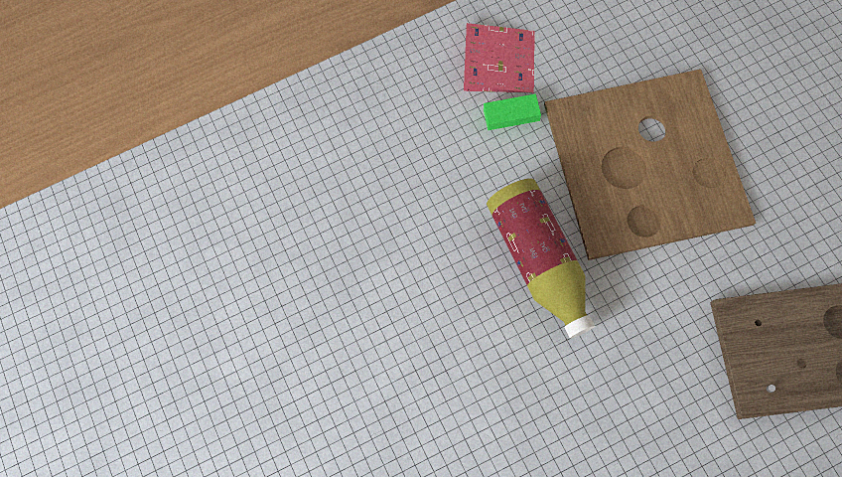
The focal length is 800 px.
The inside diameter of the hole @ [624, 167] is 5 cm.
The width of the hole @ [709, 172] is 4 cm.
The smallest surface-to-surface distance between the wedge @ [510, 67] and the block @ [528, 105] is 1 cm.
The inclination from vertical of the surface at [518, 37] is 80°.
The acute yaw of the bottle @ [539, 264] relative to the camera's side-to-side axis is 66°.
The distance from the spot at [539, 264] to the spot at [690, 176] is 23 cm.
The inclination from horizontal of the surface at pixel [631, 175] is 0°.
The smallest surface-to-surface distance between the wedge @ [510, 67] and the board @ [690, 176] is 2 cm.
